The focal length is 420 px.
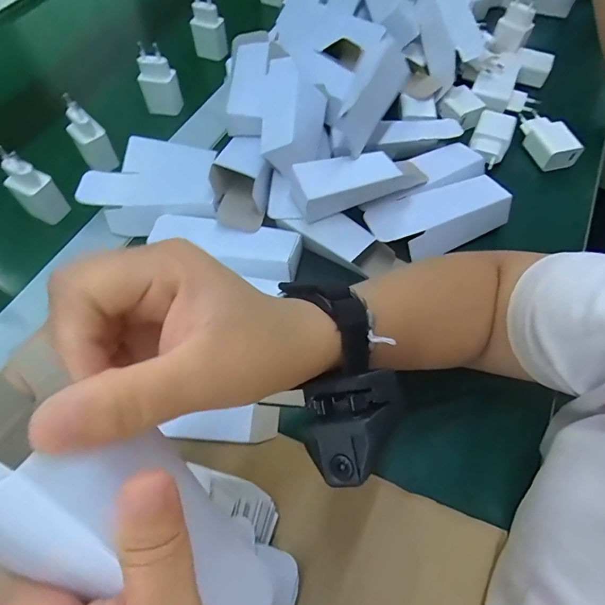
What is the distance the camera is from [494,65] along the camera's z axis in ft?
1.68

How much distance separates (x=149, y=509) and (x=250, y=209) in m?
0.31

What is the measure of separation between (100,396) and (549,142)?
50.9 cm

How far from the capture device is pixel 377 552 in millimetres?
289

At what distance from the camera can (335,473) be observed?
182mm

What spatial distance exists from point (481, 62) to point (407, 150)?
0.17 meters

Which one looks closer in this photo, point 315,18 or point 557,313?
point 557,313

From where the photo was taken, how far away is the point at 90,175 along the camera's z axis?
417 mm

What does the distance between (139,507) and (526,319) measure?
0.753 ft

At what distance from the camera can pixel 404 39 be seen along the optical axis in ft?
1.70

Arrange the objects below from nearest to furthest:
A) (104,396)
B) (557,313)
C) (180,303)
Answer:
(104,396)
(180,303)
(557,313)

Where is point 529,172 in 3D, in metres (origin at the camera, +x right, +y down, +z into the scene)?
(0.252, -0.144, 0.470)

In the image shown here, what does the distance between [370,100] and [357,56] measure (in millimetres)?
75

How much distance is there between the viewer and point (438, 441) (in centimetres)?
31.2

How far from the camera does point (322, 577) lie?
0.925 ft

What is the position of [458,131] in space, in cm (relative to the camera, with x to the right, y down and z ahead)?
(16.0, -17.5, 43.6)

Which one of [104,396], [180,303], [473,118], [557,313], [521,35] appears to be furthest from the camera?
[521,35]

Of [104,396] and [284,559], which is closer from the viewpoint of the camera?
[104,396]

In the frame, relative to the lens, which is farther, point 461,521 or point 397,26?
point 397,26

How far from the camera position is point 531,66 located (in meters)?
0.53

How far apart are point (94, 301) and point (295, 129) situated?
298mm

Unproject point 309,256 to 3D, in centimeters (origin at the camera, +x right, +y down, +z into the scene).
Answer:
(0.7, -4.4, 40.3)

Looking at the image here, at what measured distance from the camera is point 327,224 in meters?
0.38
